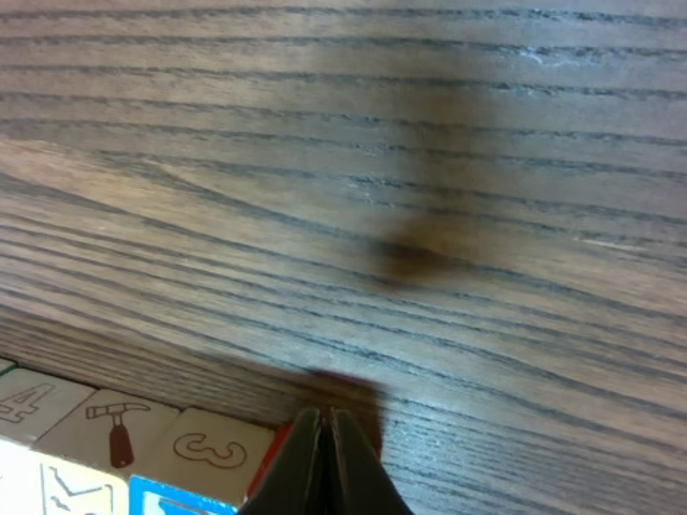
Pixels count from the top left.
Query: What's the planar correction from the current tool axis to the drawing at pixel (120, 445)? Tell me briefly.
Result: Shift 5.5 cm left and 2.8 cm down.
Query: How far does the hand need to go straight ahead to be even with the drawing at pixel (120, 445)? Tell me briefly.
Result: That'd be 2.4 cm.
